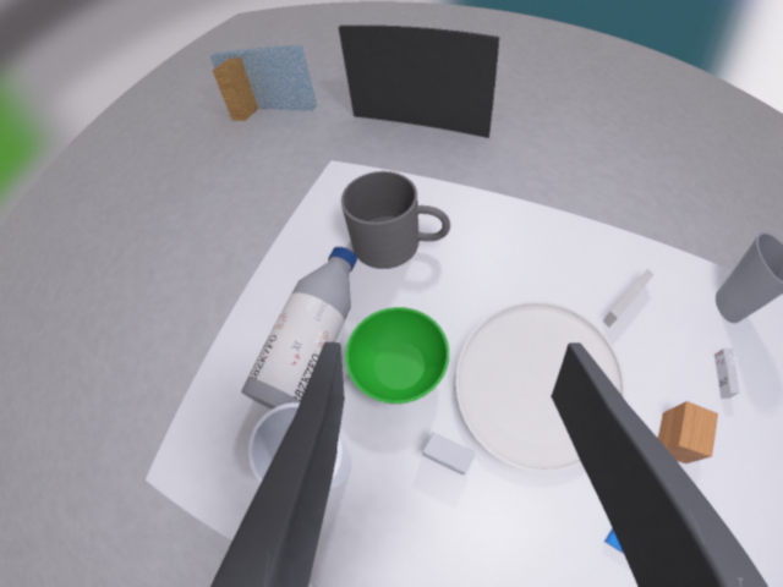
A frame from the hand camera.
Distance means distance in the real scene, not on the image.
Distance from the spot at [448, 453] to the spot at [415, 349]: 114 millimetres
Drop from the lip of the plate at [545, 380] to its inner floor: 11 millimetres
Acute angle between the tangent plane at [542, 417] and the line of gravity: 90°
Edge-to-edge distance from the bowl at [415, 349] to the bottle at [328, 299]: 16 millimetres
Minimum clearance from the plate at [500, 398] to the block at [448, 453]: 11 millimetres
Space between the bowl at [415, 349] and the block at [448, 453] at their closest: 31 millimetres
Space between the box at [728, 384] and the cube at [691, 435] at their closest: 58 millimetres
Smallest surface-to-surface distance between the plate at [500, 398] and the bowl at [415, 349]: 16 millimetres
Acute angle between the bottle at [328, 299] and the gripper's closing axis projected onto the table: 71°
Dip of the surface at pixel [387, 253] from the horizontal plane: 90°
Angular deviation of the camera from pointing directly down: 31°
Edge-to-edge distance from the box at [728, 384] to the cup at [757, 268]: 54 millimetres
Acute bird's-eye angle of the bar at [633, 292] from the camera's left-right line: 36°
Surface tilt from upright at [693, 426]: 90°
